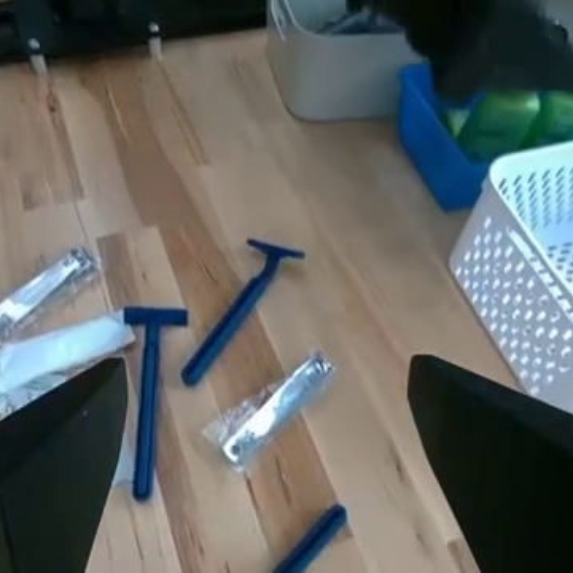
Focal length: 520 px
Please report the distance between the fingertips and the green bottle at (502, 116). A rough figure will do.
That's about 32 cm.
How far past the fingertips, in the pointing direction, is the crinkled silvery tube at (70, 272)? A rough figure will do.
The crinkled silvery tube at (70, 272) is 22 cm ahead.
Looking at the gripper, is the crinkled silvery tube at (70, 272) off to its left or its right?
Pretty sure it's left.
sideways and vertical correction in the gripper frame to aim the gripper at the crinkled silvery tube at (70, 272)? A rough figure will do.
The in-plane displacement from the gripper axis to the crinkled silvery tube at (70, 272) amounts to 12 cm left and 5 cm down.
